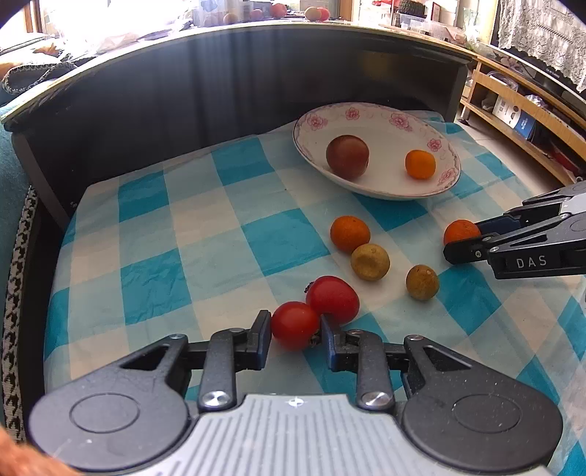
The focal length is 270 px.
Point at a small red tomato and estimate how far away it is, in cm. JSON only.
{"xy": [295, 324], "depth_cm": 14.3}
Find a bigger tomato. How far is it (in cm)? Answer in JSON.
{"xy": [332, 299], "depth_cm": 16.5}
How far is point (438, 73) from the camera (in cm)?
31.6
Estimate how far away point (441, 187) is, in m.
0.230
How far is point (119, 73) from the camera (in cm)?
17.4
